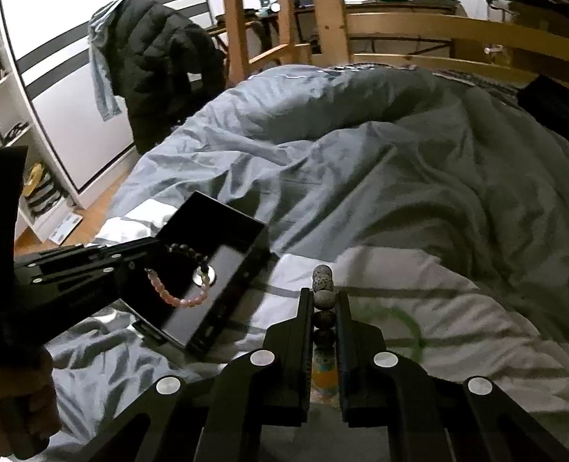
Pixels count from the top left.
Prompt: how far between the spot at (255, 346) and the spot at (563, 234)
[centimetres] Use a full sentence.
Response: The direct distance between the spot at (255, 346) and the spot at (563, 234) works out to 39.5 centimetres.

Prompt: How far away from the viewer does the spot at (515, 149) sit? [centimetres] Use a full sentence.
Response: The camera is separated from the spot at (515, 149) by 36.3 centimetres.

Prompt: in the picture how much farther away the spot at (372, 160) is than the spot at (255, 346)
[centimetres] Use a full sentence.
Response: The distance from the camera to the spot at (372, 160) minus the distance to the spot at (255, 346) comes out to 12.7 centimetres.

